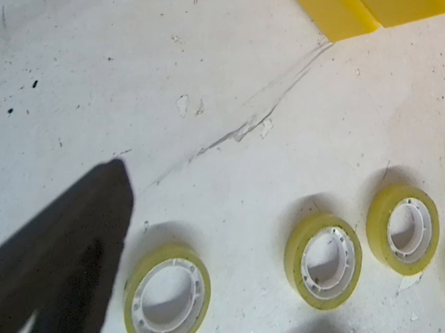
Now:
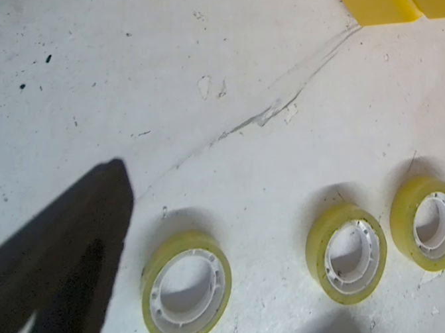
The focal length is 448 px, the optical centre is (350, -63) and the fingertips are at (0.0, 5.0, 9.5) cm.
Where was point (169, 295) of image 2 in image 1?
[151, 307]
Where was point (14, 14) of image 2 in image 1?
[2, 44]
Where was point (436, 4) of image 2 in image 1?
[390, 14]
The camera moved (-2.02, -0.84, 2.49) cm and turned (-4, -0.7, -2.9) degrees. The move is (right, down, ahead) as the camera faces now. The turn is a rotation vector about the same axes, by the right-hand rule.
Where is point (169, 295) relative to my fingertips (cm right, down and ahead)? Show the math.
In image 1: (151, 307)
Lens distortion: small
Corrected for the turn = (151, 307) rotated by (4, 0.7, 2.9) degrees = (151, 246)
Shift in y = 246 - 295 = -49 px
Pixels from centre = 246 - (-63) = 309 px
Depth = (focal length * move down - pixels from centre * move ahead) / shift = (448 * (-0.84) - 309 * 2.49) / (-49) = (-376.32 - 769.41) / (-49) = -1145.73 / (-49) = 23.4 cm
Right of the camera ~ -9.4 cm
Down from the camera ~ 17.6 cm
Offset = (right, down, depth) - fingertips = (-9.4, 17.6, 23.4) - (0.0, 5.0, 9.5) = (-9.4, 12.6, 13.9) cm
Would the fingertips close on that exact spot? no
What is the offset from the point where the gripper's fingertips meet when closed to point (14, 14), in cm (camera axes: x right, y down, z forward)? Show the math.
In image 1: (2, 44)
Lens distortion: small, but non-square pixels can throw off triangulation
Depth ~ 22.7 cm
Right of the camera ~ -17.0 cm
Down from the camera ~ 3.7 cm
Offset = (right, down, depth) - fingertips = (-17.0, 3.7, 22.7) - (0.0, 5.0, 9.5) = (-17.0, -1.3, 13.2) cm
Would the fingertips close on that exact spot? no
